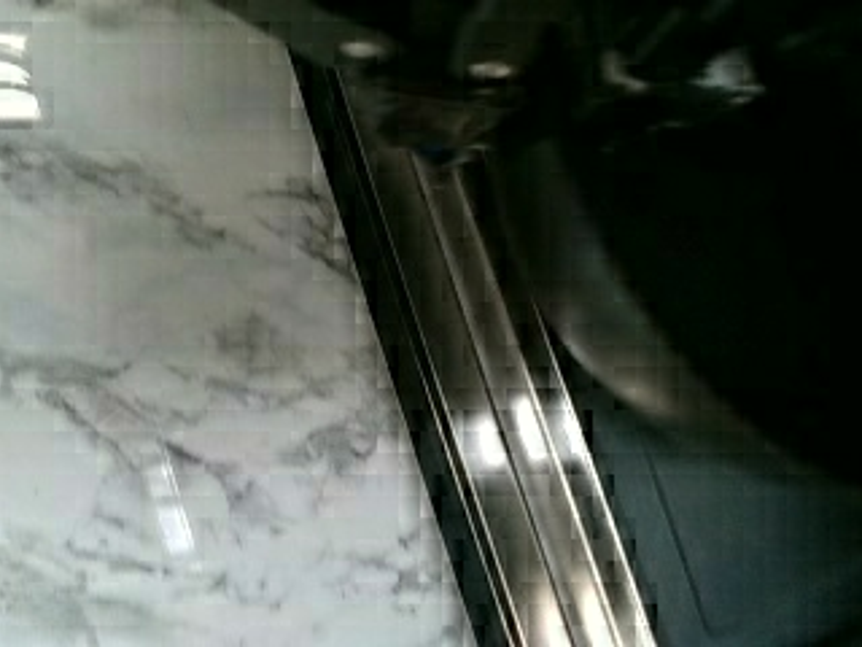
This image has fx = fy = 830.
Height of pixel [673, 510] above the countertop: 31 millimetres
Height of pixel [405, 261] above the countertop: 38 millimetres
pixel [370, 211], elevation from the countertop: 36 millimetres
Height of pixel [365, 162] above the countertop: 38 millimetres
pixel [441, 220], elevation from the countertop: 41 millimetres
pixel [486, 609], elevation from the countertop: 33 millimetres
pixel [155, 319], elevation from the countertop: 0 millimetres
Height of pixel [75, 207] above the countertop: 0 millimetres
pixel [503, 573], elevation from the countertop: 37 millimetres
